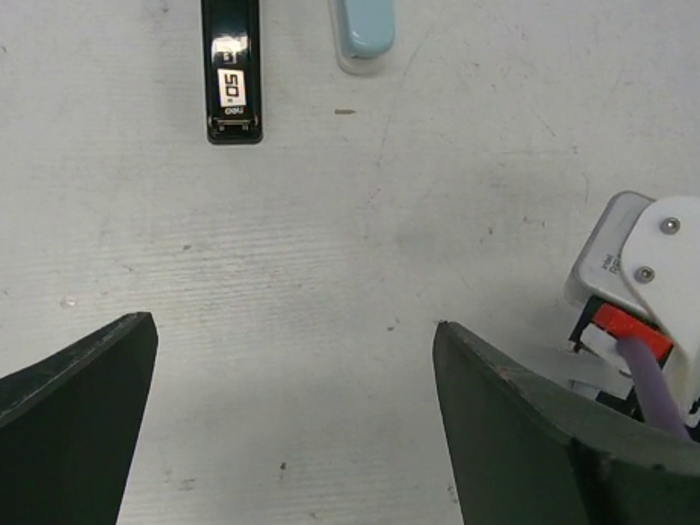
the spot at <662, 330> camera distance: 193 millimetres.
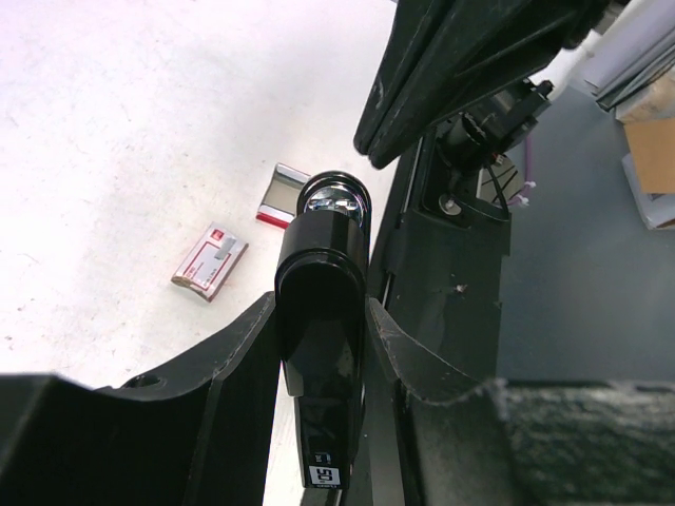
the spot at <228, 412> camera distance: 73 millimetres.
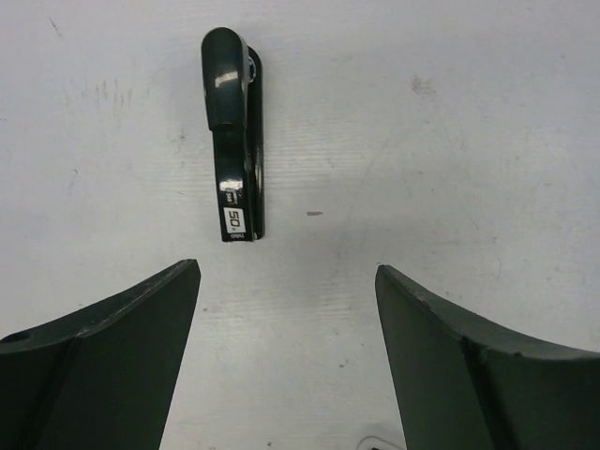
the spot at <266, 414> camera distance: 322 millimetres.
